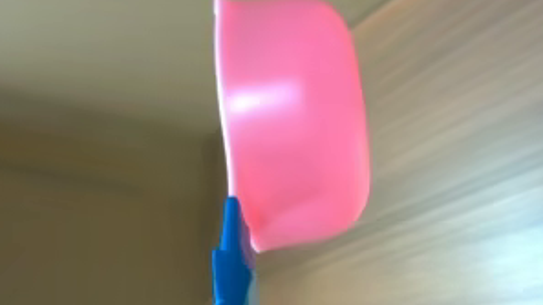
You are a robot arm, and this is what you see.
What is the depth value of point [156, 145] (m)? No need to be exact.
0.98
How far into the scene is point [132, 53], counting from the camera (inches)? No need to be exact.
30
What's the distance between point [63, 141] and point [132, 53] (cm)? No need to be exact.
23
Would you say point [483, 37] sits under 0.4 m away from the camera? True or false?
false
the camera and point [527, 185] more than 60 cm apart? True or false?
false
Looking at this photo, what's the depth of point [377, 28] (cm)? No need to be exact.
66
